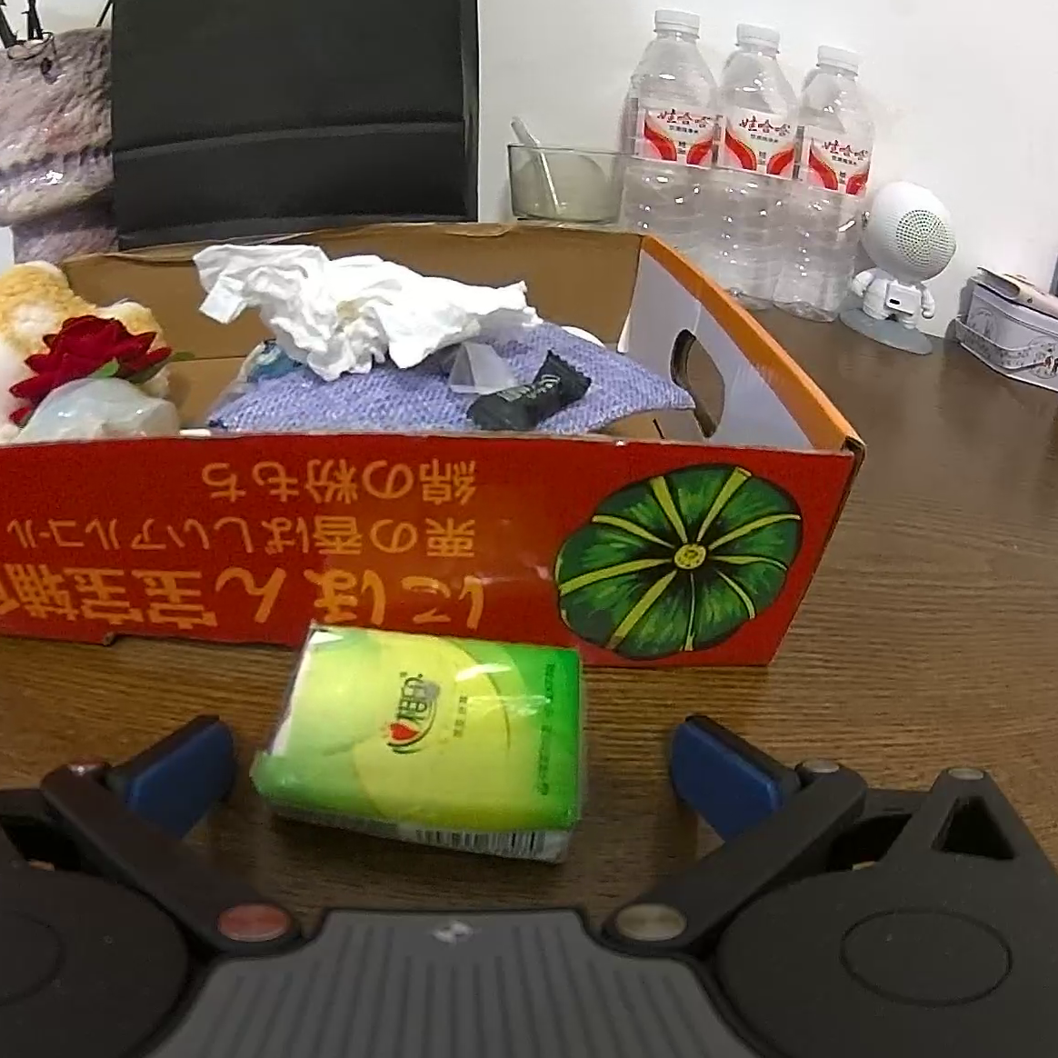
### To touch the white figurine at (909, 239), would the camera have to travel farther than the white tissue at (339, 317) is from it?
yes

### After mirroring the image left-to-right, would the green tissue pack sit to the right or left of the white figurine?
right

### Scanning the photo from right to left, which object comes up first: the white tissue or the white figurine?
the white figurine

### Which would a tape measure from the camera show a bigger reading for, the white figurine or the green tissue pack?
the white figurine

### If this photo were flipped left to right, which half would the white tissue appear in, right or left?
right

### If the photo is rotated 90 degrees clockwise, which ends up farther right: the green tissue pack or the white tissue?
the white tissue

